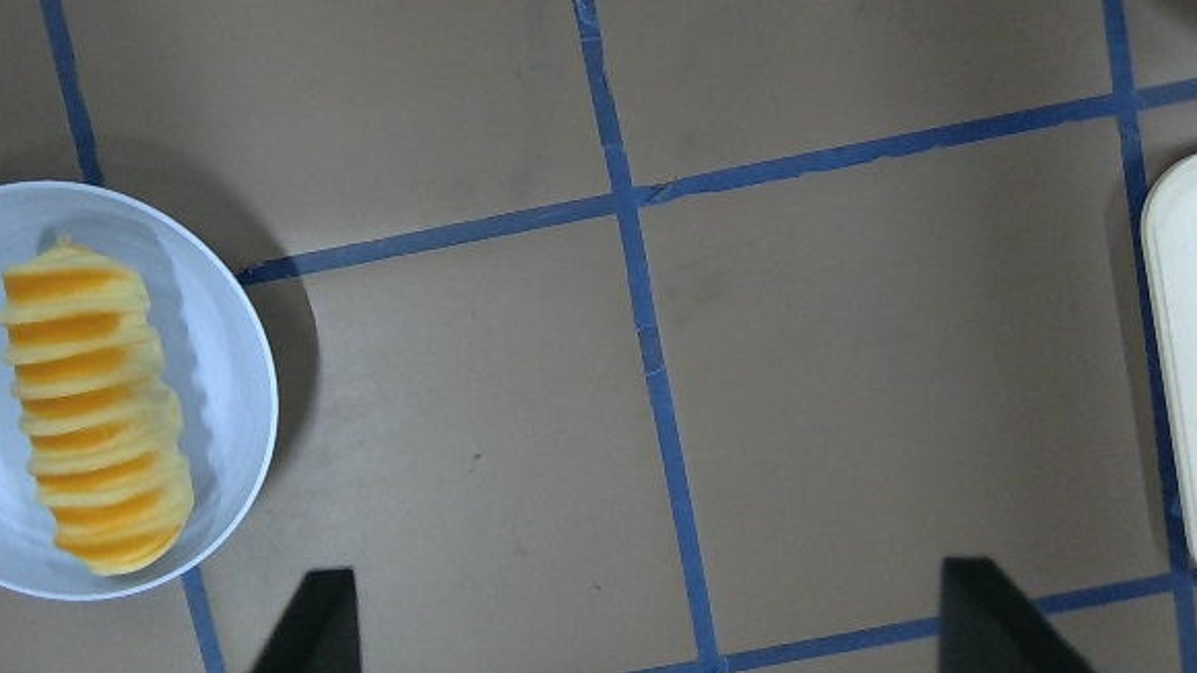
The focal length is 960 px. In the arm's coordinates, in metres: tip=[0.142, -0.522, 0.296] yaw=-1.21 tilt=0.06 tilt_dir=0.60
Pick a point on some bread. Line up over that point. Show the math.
Bread: pixel (91, 411)
Going straight down, the gripper lands at: (607, 325)
Offset right in the image ≈ -0.231 m
Offset up in the image ≈ -0.028 m
Image right, in the arm's axes = (cos(yaw), sin(yaw)) = (cos(-1.21), sin(-1.21)) = (0.353, -0.936)
Image up, in the arm's axes = (-sin(yaw), cos(yaw)) = (0.936, 0.353)
Move = offset right × image right + offset up × image up = -0.231 × (0.353, -0.936) + (-0.028) × (0.936, 0.353) = (-0.108, 0.206) m
New position = tip + move = (0.142, -0.522) + (-0.108, 0.206) = (0.034, -0.316) m
Distance to move = √((-0.108)² + 0.206²) = 0.233 m
Lined up before the move (within 0.02 m)? 0.233 ≥ 0.02, so no
